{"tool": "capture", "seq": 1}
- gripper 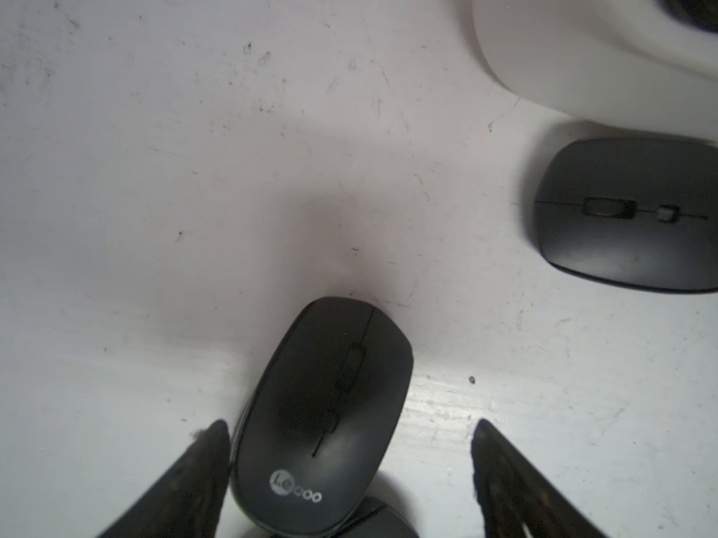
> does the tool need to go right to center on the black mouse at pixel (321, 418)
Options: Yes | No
No
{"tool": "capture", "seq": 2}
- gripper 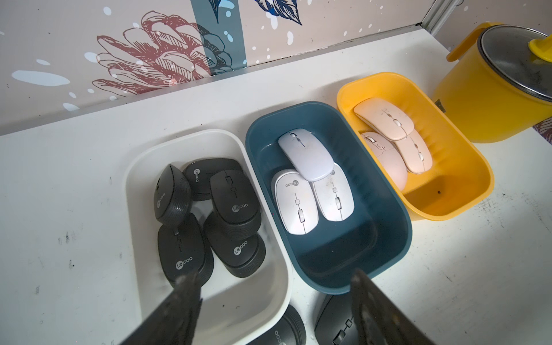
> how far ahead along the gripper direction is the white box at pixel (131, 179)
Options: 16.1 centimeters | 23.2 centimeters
16.1 centimeters
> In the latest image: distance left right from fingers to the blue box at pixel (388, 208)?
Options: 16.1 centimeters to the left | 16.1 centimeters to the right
16.1 centimeters to the right
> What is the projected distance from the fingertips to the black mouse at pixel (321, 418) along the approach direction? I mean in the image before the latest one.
1.4 centimeters
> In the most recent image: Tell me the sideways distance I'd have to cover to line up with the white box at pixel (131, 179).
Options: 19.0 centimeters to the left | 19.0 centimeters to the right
19.0 centimeters to the left
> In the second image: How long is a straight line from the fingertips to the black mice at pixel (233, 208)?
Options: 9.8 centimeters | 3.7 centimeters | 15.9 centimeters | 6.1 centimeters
15.9 centimeters
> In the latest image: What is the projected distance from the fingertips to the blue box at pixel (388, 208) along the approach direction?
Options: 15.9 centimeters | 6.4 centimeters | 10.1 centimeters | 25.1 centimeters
15.9 centimeters
